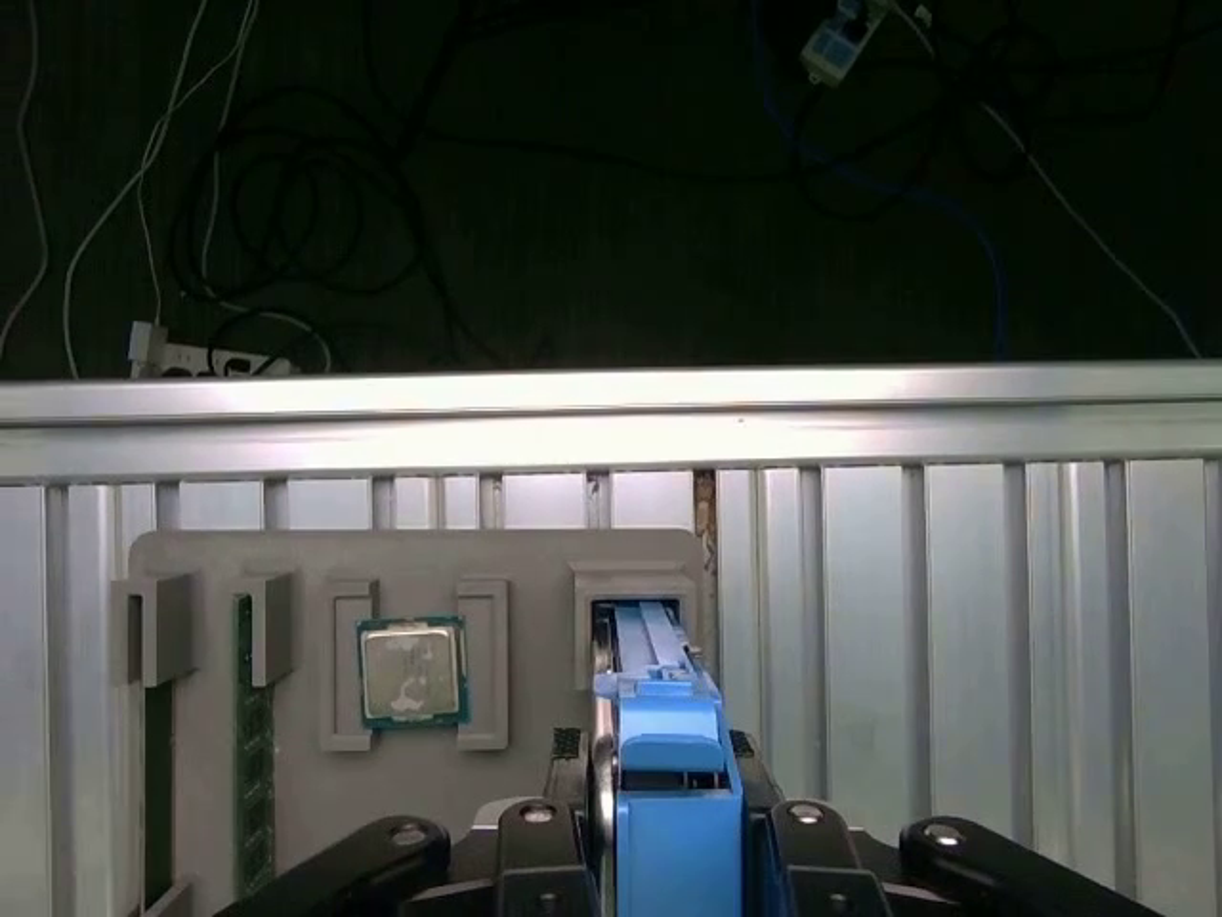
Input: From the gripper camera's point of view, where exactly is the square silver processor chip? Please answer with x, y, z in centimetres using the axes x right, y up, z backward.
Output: (-6.8, -7.0, -25.9)
